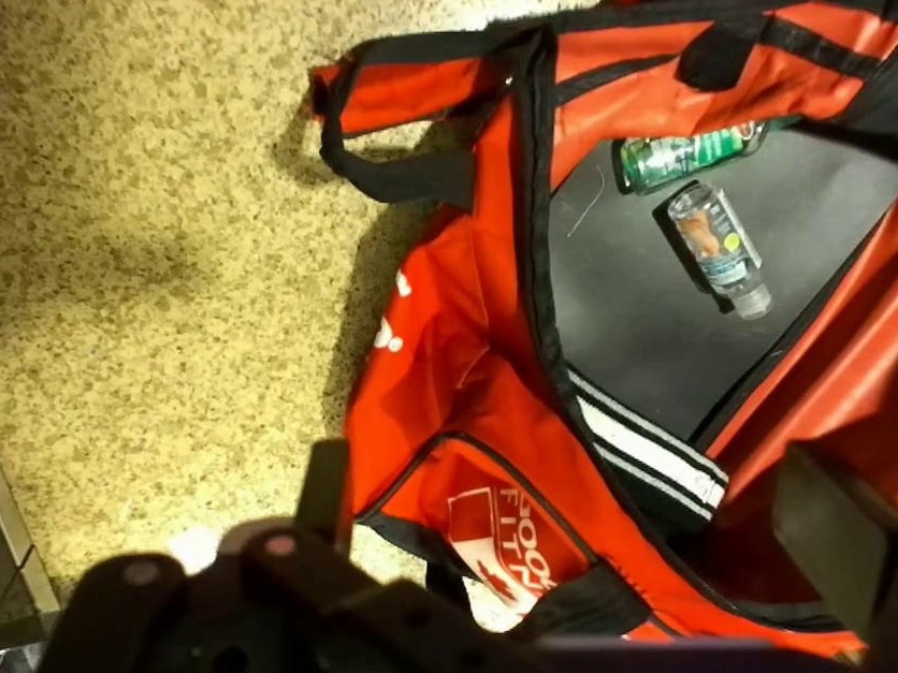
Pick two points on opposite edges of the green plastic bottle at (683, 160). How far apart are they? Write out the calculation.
Real span ≈ 8.7 cm
Edges: (614, 169), (754, 151)
Apparent span = sqrt((754 - 614)^2 + (169 - 151)^2) = 141 px
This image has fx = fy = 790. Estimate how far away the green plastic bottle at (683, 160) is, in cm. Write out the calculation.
Depth = focal length * real span / apparent span = 790 * 8.7 / 141 = 48.7 cm
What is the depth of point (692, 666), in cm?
9.4
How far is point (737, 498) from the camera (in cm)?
58.3
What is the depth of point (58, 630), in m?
0.096
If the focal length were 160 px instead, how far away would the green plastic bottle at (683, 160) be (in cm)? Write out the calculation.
Depth = focal length * real span / apparent span = 160 * 8.7 / 141 = 9.9 cm
